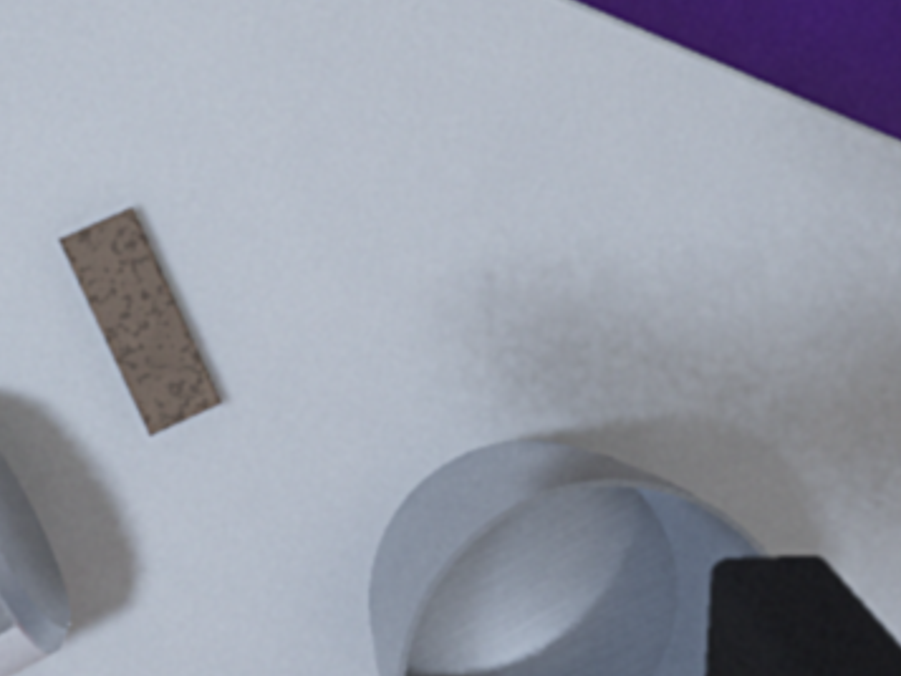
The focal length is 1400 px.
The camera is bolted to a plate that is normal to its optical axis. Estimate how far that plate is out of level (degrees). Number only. 13
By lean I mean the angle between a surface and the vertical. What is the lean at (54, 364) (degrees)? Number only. 90
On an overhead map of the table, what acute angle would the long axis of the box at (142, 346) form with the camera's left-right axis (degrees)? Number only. 67
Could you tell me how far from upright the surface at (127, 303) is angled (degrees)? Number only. 90
